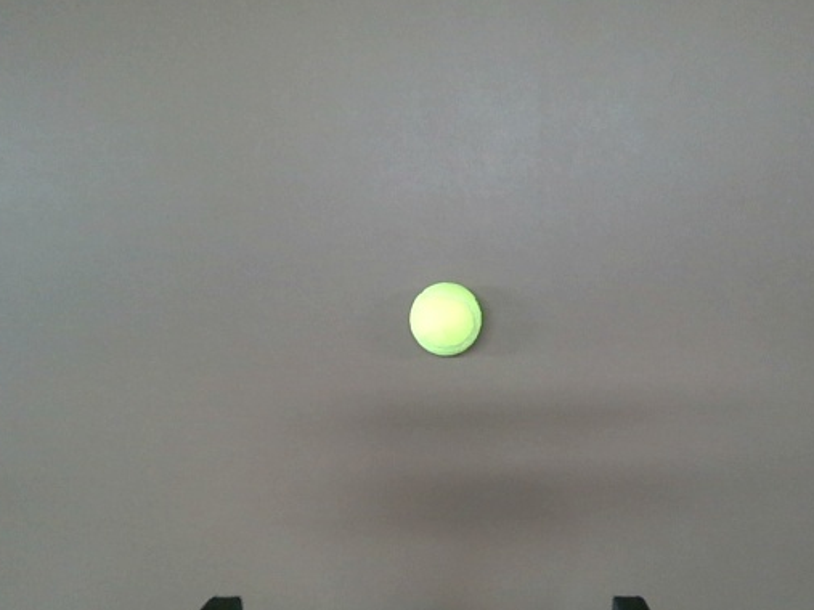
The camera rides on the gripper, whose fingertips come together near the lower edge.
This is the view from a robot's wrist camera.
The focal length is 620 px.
depth from camera for the tennis ball
1. 1.117 meters
2. 0.551 meters
2

